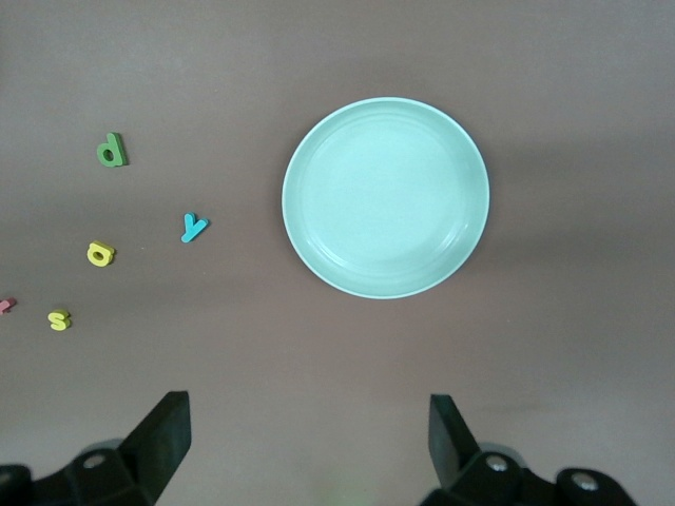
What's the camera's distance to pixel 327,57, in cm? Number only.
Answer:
37
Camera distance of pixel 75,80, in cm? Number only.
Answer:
39
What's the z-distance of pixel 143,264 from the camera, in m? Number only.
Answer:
0.46
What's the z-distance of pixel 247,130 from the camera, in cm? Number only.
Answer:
40
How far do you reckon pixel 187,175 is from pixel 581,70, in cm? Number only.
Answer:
39
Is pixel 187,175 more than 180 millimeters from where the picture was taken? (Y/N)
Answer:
Y.
